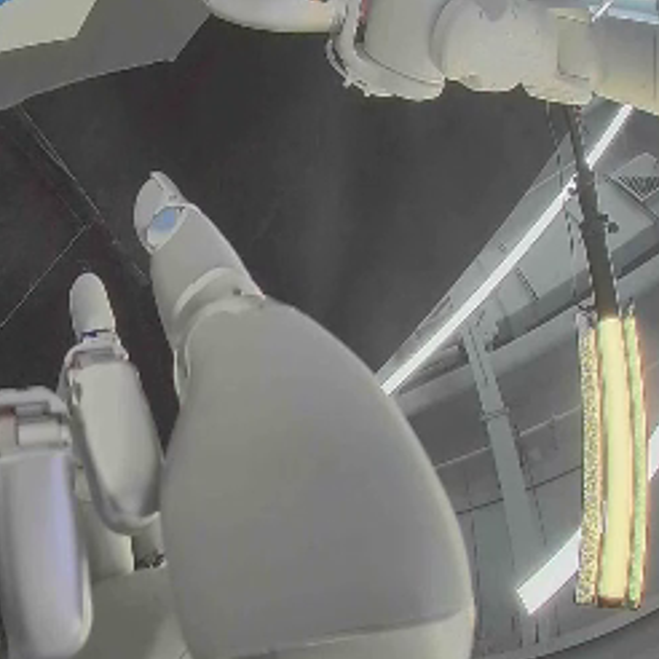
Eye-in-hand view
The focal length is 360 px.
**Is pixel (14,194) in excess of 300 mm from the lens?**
yep

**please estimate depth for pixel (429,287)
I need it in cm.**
roughly 126 cm

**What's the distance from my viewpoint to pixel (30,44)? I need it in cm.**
roughly 20 cm

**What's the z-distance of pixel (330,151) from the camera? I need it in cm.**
roughly 92 cm

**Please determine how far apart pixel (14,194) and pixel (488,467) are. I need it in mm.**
roughly 3003 mm

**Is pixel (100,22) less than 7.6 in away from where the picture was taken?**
nope

